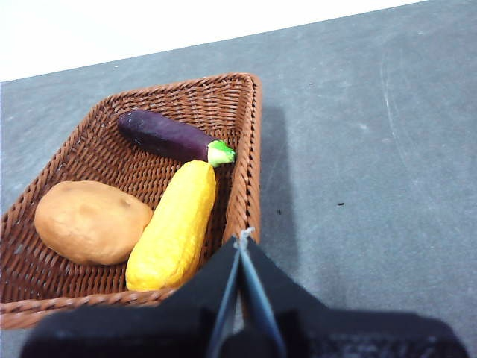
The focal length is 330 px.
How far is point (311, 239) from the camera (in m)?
0.260
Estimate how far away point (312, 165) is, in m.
0.330
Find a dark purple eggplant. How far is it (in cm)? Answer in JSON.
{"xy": [162, 136], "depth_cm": 33.9}
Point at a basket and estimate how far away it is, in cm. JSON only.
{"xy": [42, 283], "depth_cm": 24.8}
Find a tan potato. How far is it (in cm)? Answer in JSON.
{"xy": [90, 221], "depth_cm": 22.8}
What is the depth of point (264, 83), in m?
0.498
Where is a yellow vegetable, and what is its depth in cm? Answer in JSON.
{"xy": [162, 260], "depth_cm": 20.5}
